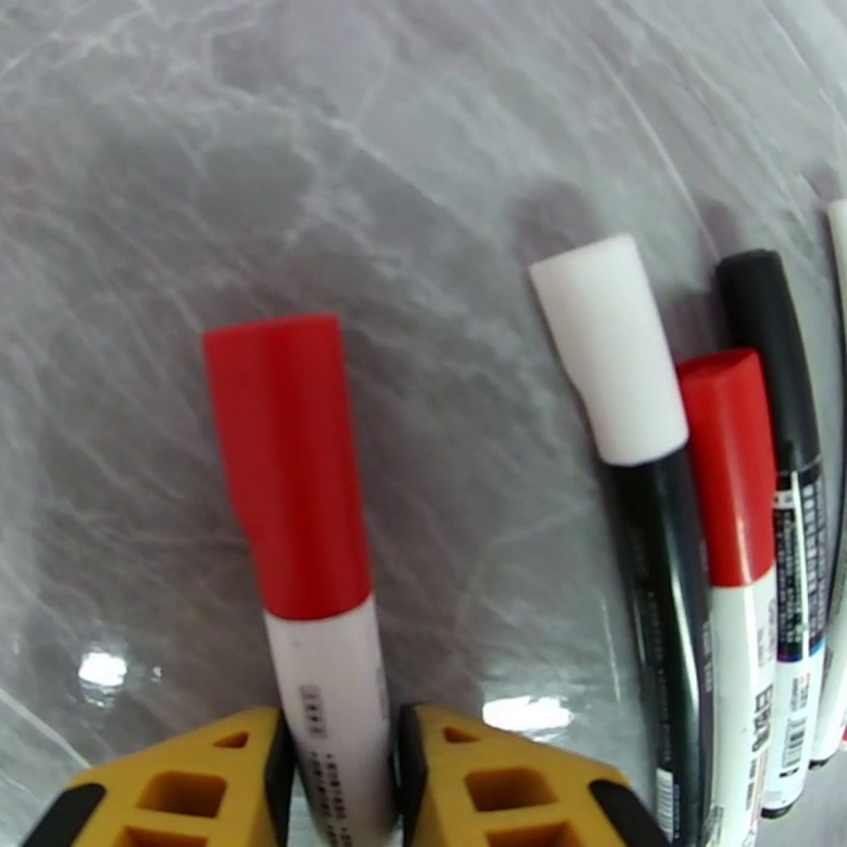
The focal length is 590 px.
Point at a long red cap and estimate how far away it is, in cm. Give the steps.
Pixel: (275, 372)
Endpoints: (227, 477), (354, 461)
Size in pixels = √((354 − 227)² + (477 − 461)²) = 128 px
True size ≈ 1.5 cm
Distance = focal length × true size ÷ size in pixels = 590 × 1.5 ÷ 128 = 6.9 cm
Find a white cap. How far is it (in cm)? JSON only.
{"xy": [592, 289], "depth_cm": 7.2}
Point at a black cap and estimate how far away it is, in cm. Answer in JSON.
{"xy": [751, 277], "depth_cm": 7.5}
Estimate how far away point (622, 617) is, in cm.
9.4
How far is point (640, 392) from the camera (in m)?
0.07
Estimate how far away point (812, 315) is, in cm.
9.0
